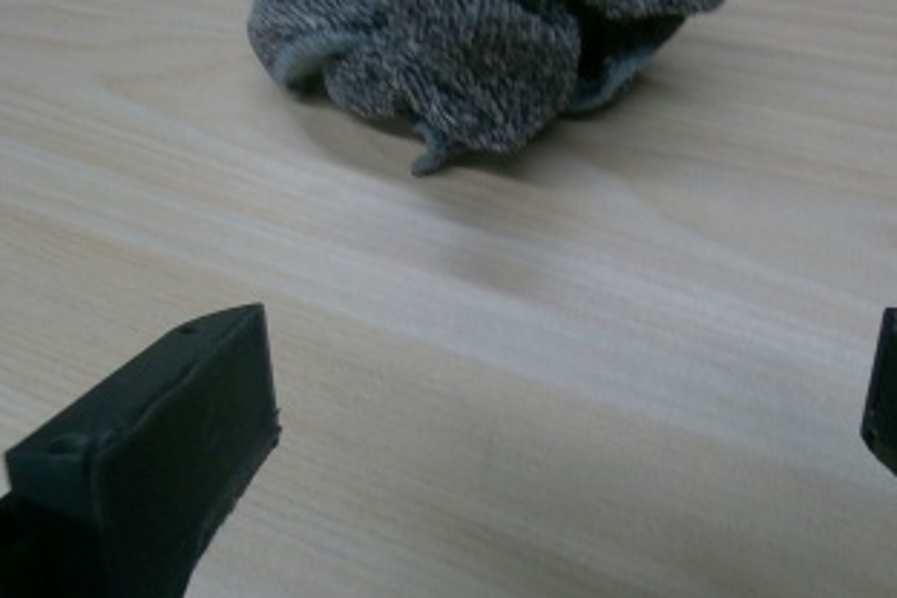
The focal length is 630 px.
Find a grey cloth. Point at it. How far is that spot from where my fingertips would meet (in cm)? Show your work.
Where the fingertips would meet: pixel (560, 320), depth ~ 11.2 cm
Grey cloth: pixel (490, 27), depth ~ 12.8 cm
Ahead = object depth - fingertip depth = 12.8 - 11.2 = 1.6 cm
Right of the fingertips ~ -1.3 cm
Down from the fingertips ~ -5.9 cm
Straight-line distance = sqrt(ahead**2 + right**2 + down**2) = sqrt(1.6**2 + (-1.3)**2 + (-5.9)**2) = 6.2 cm
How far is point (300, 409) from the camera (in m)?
0.145
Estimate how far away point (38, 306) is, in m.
0.165
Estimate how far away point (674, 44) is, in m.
0.194
